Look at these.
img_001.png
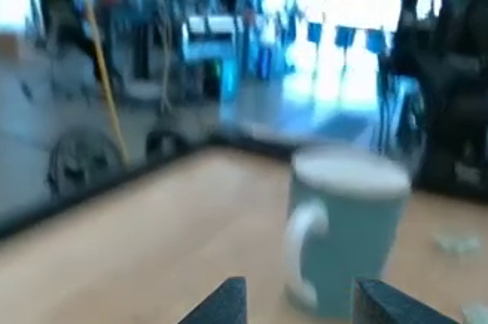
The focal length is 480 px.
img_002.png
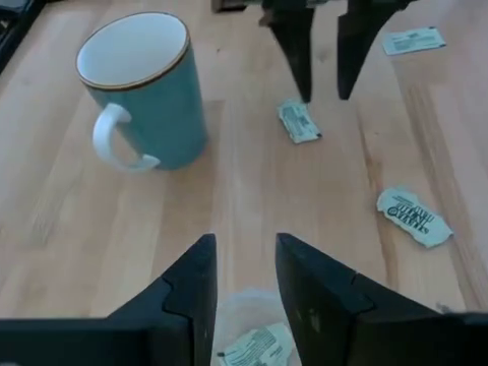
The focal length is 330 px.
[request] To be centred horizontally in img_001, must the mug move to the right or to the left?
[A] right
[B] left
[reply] B
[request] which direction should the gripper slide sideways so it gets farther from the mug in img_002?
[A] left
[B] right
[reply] B
